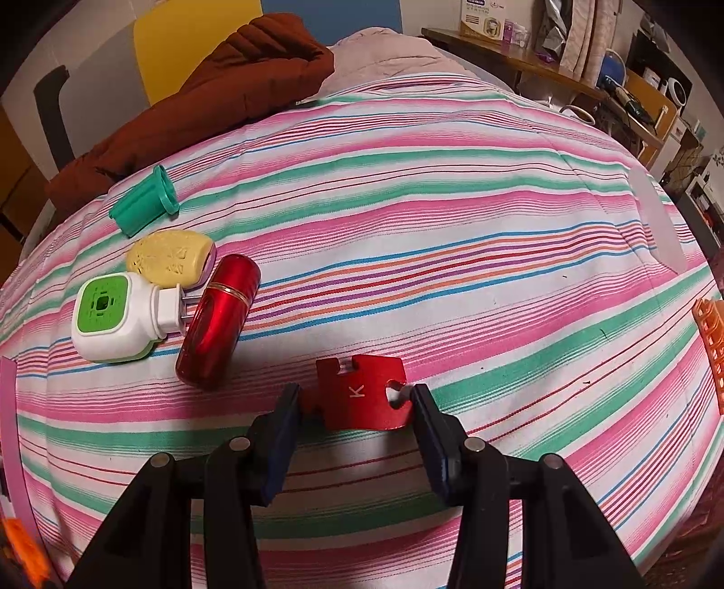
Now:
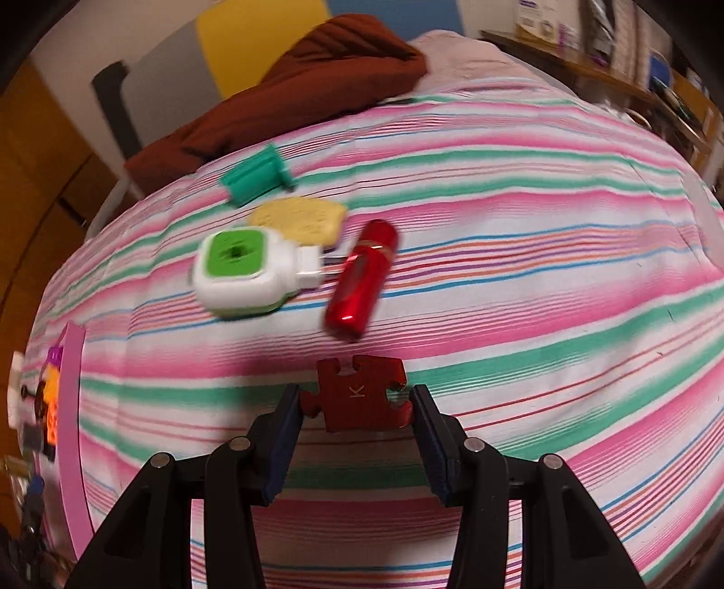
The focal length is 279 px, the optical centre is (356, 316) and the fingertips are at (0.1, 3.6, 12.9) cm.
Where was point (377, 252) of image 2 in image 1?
[227, 294]
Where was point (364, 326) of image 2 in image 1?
[217, 376]
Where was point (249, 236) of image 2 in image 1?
[114, 284]
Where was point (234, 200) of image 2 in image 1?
[124, 231]
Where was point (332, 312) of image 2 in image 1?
[180, 366]
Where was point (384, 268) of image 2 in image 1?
[238, 309]
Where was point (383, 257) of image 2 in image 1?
[235, 297]
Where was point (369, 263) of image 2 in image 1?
[218, 307]
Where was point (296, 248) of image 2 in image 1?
[155, 294]
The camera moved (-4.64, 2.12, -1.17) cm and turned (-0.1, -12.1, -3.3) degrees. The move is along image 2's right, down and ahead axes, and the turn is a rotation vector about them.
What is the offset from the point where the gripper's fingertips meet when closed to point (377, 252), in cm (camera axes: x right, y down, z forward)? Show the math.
Same point in image 1: (227, 294)
Lens distortion: too large to triangulate
Depth by eye: about 15.1 cm
Right of the camera = (x - centre x) * depth / focal length = (377 - 356) * 15.1 / 279 = 1.1 cm
Down from the camera = (y - centre y) * depth / focal length = (252 - 316) * 15.1 / 279 = -3.5 cm
Offset = (right, down, depth) - fingertips = (1.1, -3.5, 15.1) - (0.1, 3.6, 12.9) = (1.0, -7.1, 2.2) cm
Is that point where the fingertips would close? no
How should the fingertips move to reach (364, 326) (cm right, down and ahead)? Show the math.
Same point in image 1: (217, 376)
Lens distortion: too large to triangulate
Depth by eye: about 14.3 cm
Right of the camera = (x - centre x) * depth / focal length = (364 - 356) * 14.3 / 279 = 0.4 cm
Down from the camera = (y - centre y) * depth / focal length = (326 - 316) * 14.3 / 279 = 0.5 cm
Offset = (right, down, depth) - fingertips = (0.4, 0.5, 14.3) - (0.1, 3.6, 12.9) = (0.3, -3.1, 1.4) cm
Is that point where the fingertips would close? no
